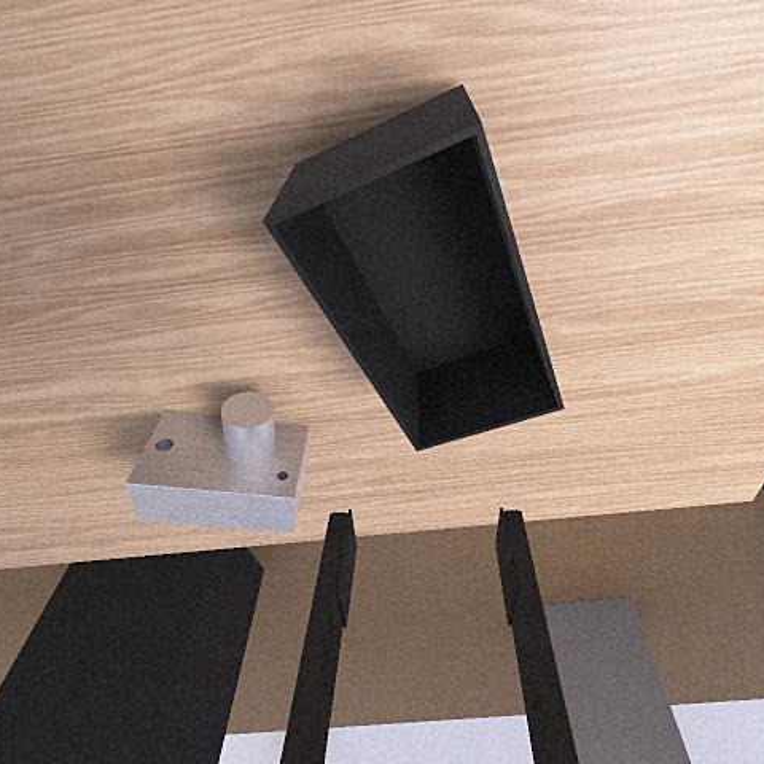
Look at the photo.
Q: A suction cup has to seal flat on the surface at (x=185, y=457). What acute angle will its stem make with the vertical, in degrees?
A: 90 deg
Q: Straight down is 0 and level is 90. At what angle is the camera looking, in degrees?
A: 42 deg
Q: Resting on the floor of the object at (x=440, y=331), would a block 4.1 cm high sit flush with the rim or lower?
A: yes
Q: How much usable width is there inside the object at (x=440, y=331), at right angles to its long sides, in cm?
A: 7.4 cm
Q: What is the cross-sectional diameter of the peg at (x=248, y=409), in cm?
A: 3.0 cm
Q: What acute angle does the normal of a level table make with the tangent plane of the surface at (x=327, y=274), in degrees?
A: 0 deg
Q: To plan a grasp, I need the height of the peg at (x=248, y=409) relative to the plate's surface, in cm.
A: 3.5 cm
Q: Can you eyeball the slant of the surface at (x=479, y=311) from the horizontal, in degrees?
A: 0 deg
